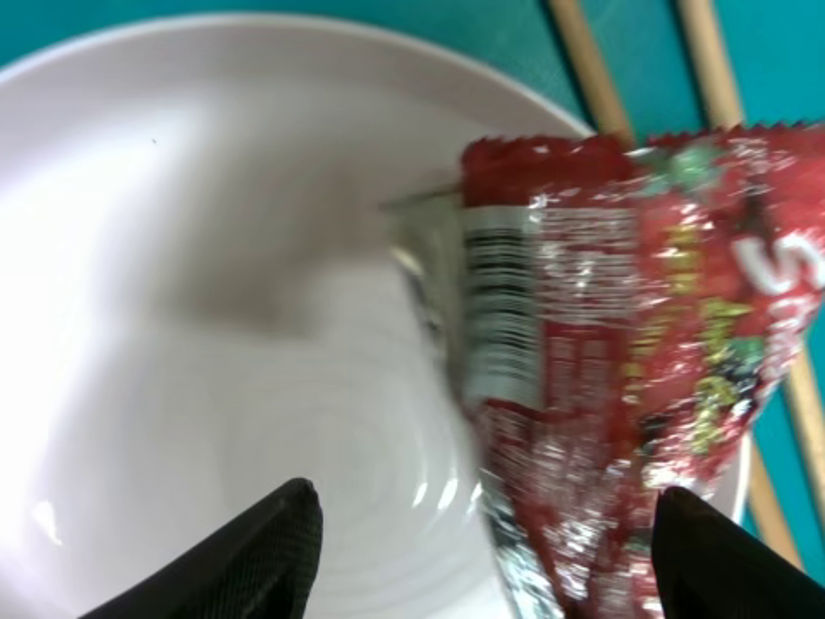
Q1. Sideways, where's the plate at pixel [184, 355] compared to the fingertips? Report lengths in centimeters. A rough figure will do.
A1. Left: 7 centimeters.

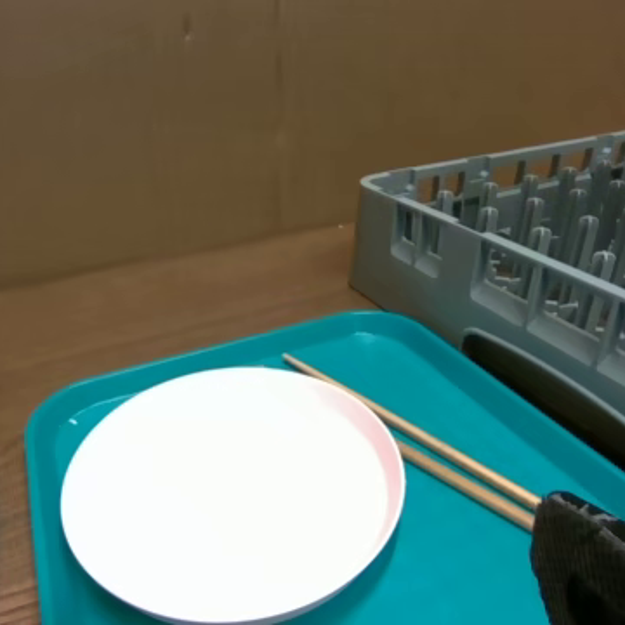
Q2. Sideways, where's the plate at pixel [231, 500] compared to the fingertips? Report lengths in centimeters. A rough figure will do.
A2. Left: 2 centimeters.

